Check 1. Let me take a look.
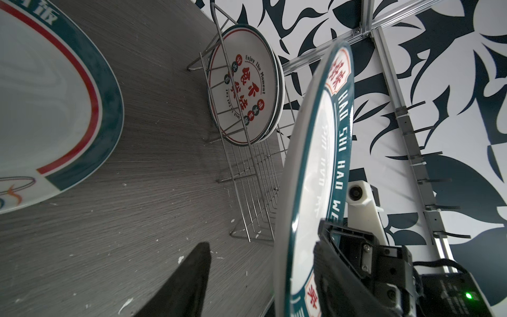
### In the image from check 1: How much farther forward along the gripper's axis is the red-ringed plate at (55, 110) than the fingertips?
Around 124mm to go.

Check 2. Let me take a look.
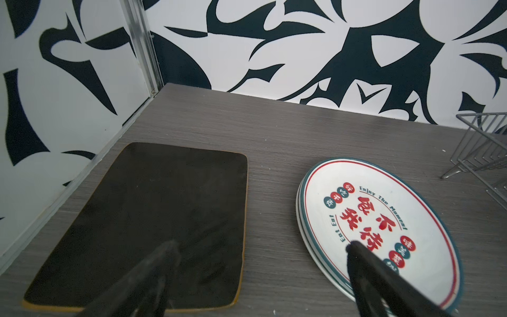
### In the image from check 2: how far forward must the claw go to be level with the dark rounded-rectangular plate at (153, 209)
120mm in the pointing direction.

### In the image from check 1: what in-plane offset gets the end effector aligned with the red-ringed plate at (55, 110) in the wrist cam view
Shift it 212mm left and 41mm up.

